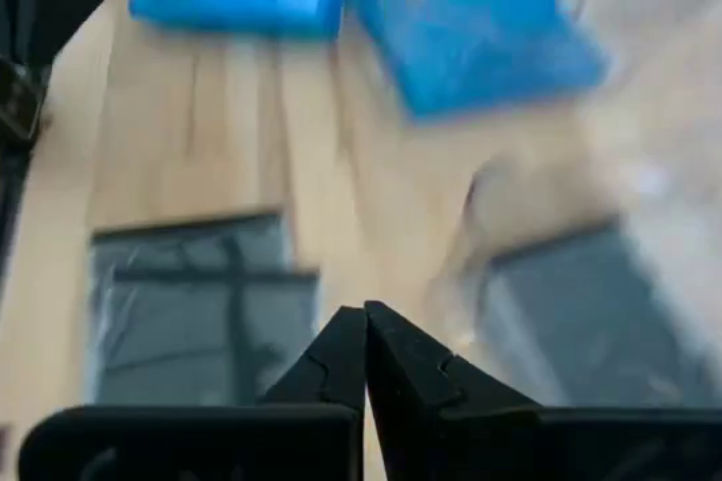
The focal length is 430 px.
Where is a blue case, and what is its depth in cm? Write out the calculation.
Position in the image: (477, 54)
Opposite edges: (385, 59), (603, 59)
Span in the image = 603 - 385 = 218 px
Real span ≈ 18.4 cm
Depth = focal length * real span / span in the image = 430 * 18.4 / 218 = 36.3 cm
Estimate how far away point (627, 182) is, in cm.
32.4
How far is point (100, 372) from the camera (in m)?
0.243
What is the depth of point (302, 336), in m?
0.255
